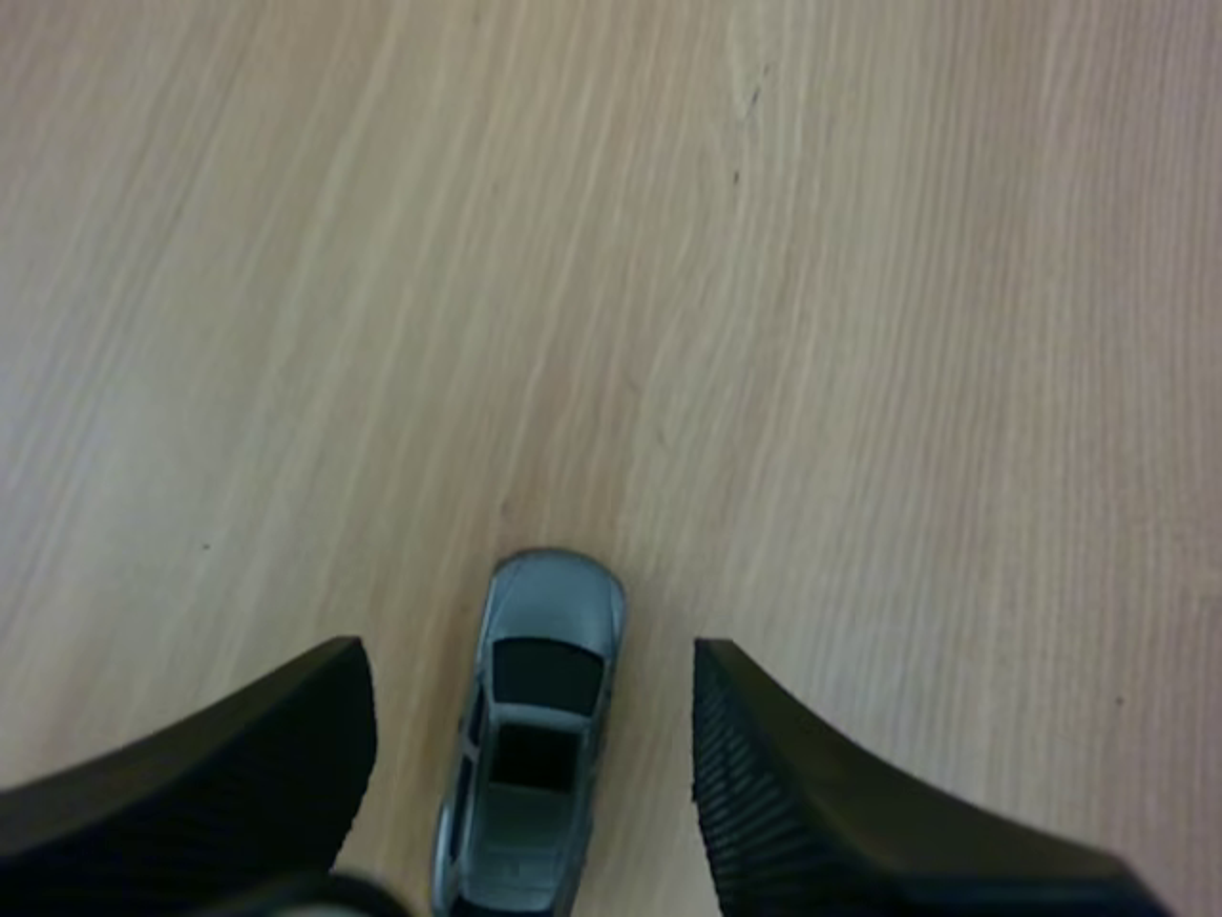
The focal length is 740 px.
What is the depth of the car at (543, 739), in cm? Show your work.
Physical span ≈ 2.4 cm
Edges: (460, 726), (598, 748)
Span in pixels = √((598 - 460)² + (748 - 726)²) = 140 px
Depth = focal length × physical span / span in pixels = 740 × 2.4 / 140 = 12.7 cm
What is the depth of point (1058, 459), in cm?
17.1
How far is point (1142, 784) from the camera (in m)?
0.159
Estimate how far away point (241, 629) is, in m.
0.143
